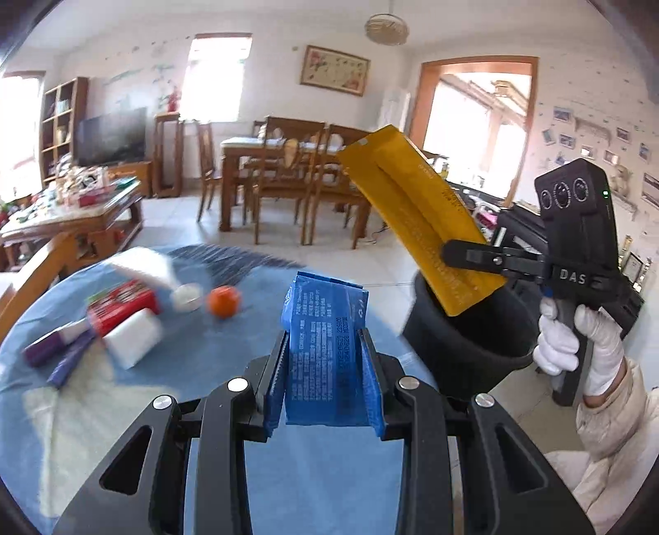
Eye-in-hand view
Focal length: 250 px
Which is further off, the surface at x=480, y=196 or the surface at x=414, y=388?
The surface at x=480, y=196.

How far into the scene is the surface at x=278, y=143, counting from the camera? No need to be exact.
Around 1.7 meters.

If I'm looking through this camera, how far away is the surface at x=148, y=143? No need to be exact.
Around 2.6 meters.

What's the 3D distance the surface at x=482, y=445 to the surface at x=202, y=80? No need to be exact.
Around 4.3 meters.

